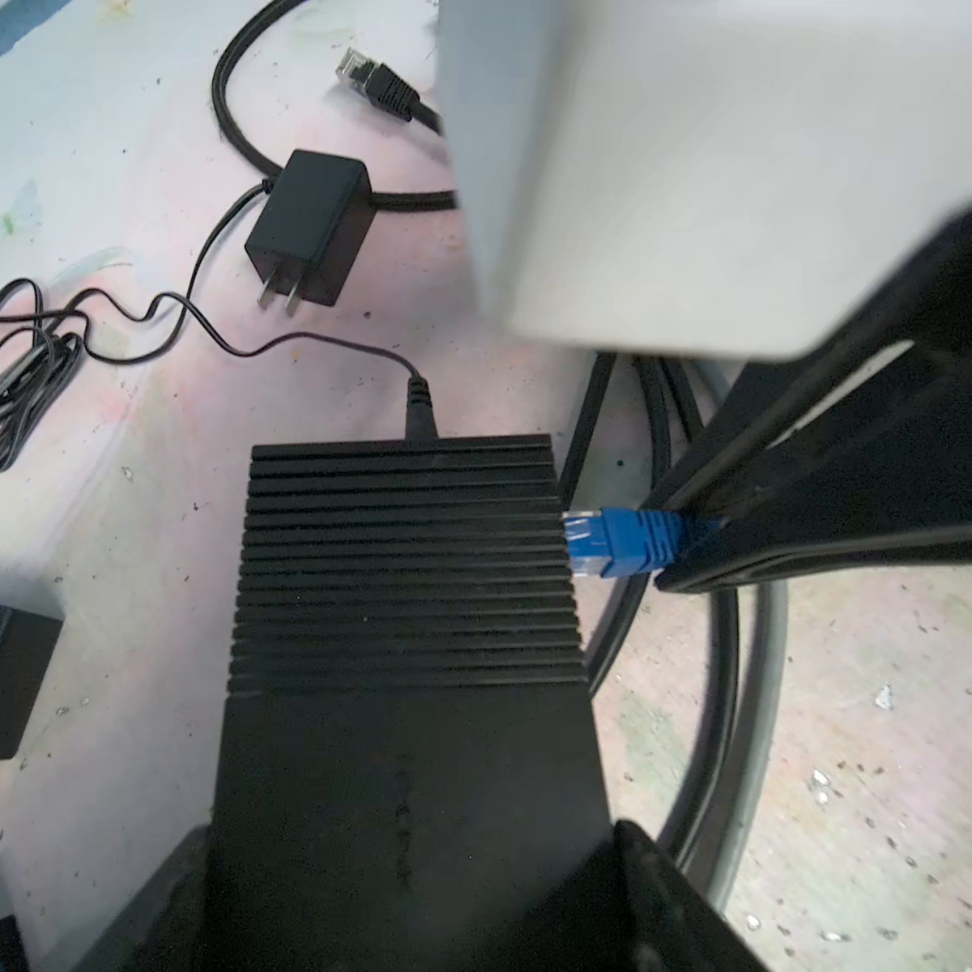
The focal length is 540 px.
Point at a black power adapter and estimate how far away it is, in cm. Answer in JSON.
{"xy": [316, 217], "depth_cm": 21.7}
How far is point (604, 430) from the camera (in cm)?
19.9
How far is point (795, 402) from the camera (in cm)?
9.3
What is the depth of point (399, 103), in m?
0.244
